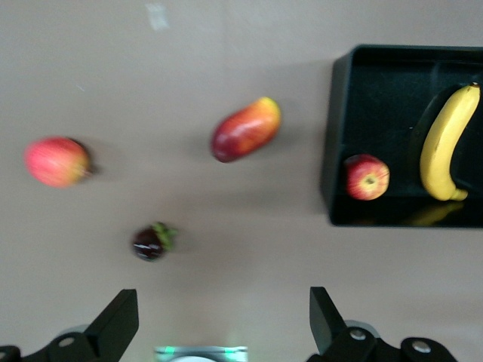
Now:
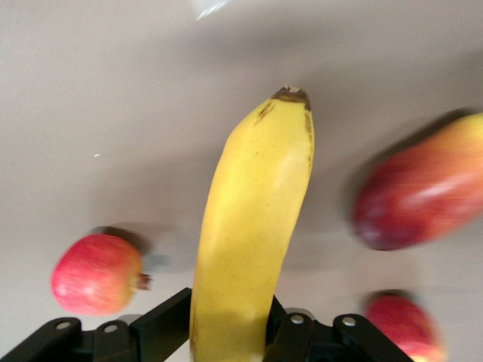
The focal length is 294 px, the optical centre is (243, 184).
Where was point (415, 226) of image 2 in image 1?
[238, 146]
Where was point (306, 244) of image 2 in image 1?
[193, 172]
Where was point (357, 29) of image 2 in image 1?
[225, 54]
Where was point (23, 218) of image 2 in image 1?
[13, 120]
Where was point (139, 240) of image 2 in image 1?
[89, 152]
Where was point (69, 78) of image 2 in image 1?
[83, 41]
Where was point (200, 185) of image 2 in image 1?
[138, 119]
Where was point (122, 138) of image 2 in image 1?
[101, 80]
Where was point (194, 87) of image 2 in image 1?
[147, 62]
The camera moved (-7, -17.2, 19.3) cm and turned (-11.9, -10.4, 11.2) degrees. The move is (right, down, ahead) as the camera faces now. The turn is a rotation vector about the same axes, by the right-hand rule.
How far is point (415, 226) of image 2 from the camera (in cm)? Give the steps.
Match in image 1: (238, 146)
Lens distortion: small
With the camera's turn undone = (238, 146) rotated by (11.9, 10.4, -11.2) degrees = (279, 77)
Parallax in y = 77 - 226 = -149 px
Pixels from centre = 77 - 184 = -107 px
Depth = (focal length · move down - pixels from centre · move ahead) / parallax = (294 · (-17.2) - (-107) · 19.3) / (-149) = (-5056.8 - (-2065.1)) / (-149) = -2991.7 / (-149) = 20.1 cm
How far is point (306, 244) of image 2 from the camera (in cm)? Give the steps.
Match in image 1: (193, 172)
Lens distortion: small
With the camera's turn undone = (193, 172) rotated by (11.9, 10.4, -11.2) degrees = (239, 115)
Parallax in y = 115 - 244 = -129 px
Pixels from centre = 115 - 184 = -69 px
Depth = (focal length · move down - pixels from centre · move ahead) / parallax = (294 · (-17.2) - (-69) · 19.3) / (-129) = (-5056.8 - (-1331.7)) / (-129) = -3725.1 / (-129) = 28.9 cm
